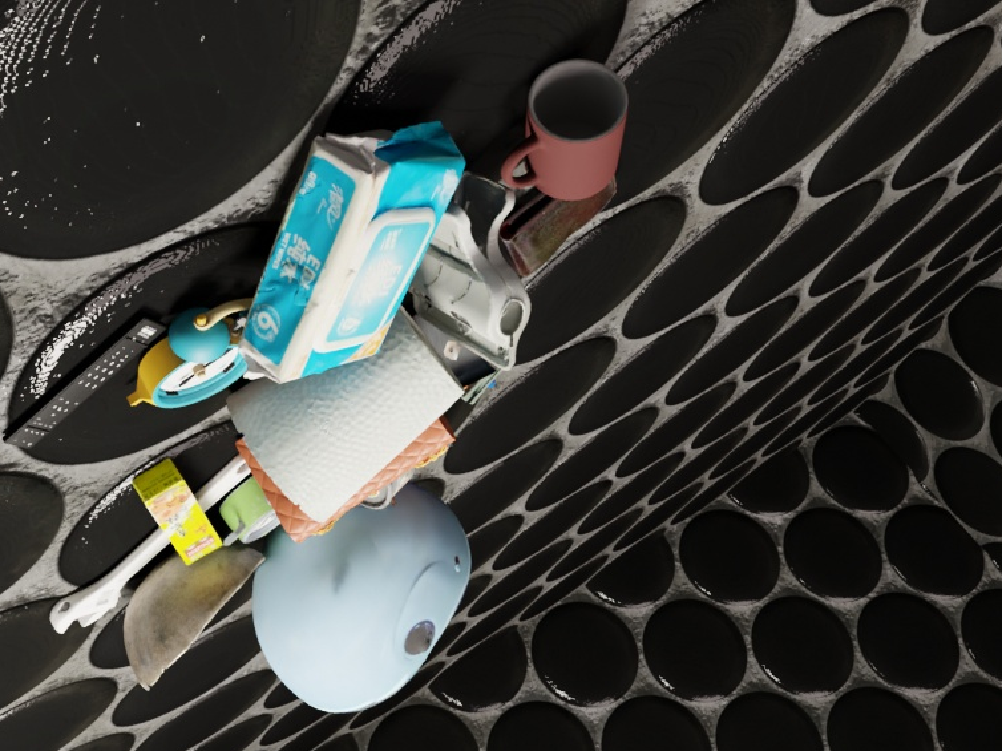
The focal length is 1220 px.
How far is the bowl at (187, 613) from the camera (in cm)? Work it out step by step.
Edges: (253, 548), (137, 682)
True size ≈ 18.0 cm
Size in pixels = √((253 - 137)² + (682 - 548)²) = 177 px
Distance from the camera = focal length · true size / size in pixels = 1220 · 18.0 / 177 = 124.1 cm
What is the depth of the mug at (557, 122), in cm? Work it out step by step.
Edges: (588, 60), (552, 199)
True size ≈ 10.9 cm
Size in pixels = √((588 - 552)² + (199 - 60)²) = 144 px
Distance from the camera = focal length · true size / size in pixels = 1220 · 10.9 / 144 = 92.3 cm
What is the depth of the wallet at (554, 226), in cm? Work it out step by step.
Edges: (515, 272), (613, 179)
True size ≈ 12.1 cm
Size in pixels = √((613 - 515)² + (272 - 179)²) = 135 px
Distance from the camera = focal length · true size / size in pixels = 1220 · 12.1 / 135 = 109.3 cm
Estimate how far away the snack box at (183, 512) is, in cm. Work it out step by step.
Edges: (149, 467), (204, 556)
True size ≈ 9.7 cm
Size in pixels = √((204 - 149)² + (556 - 467)²) = 105 px
Distance from the camera = focal length · true size / size in pixels = 1220 · 9.7 / 105 = 112.7 cm
